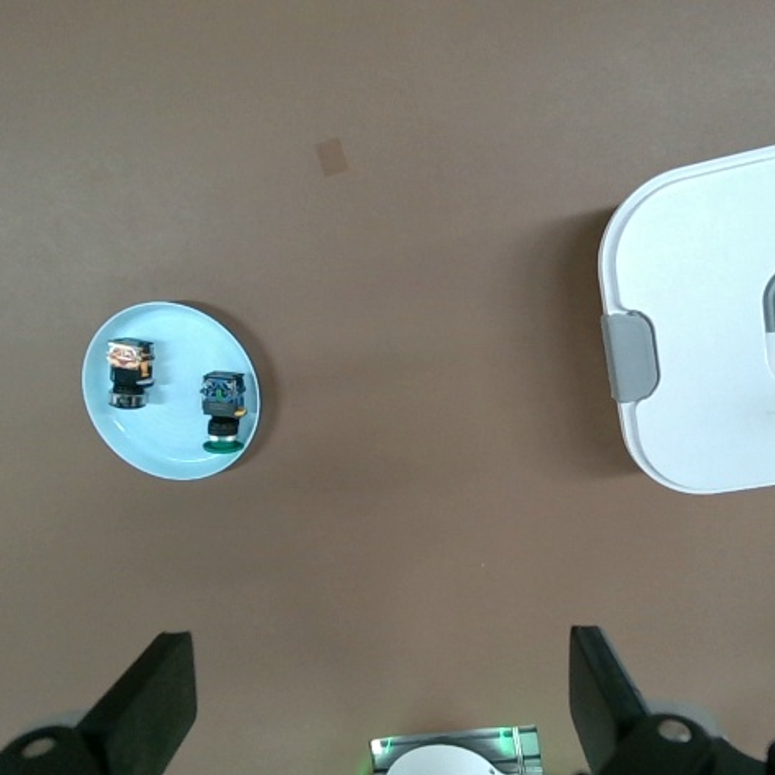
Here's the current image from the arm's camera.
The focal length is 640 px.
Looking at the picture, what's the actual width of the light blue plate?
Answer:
Approximately 7.3 inches
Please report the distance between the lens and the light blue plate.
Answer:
Approximately 25.9 inches
